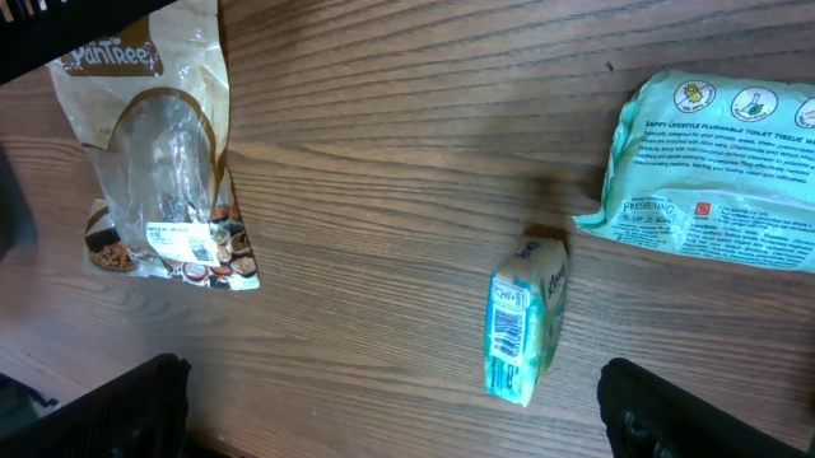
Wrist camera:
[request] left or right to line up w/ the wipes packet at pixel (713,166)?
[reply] Should be right.
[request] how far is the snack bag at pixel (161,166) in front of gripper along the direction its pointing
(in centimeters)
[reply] About 21.5 cm along the axis.
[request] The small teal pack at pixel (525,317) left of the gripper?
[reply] no
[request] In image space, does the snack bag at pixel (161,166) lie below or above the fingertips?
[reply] In the 2D image, the snack bag at pixel (161,166) is above the fingertips.
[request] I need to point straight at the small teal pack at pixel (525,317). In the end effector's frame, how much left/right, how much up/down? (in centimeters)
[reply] The gripper should go 5.5 cm to the right and 4.4 cm down.
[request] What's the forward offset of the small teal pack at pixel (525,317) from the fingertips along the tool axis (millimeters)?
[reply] It's 82 mm.
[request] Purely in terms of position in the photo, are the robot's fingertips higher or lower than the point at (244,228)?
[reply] The robot's fingertips are lower in the photo.
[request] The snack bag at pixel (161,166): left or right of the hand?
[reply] Pretty sure it's left.
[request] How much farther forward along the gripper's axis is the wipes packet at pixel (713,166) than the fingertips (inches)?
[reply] Roughly 3.4 in.
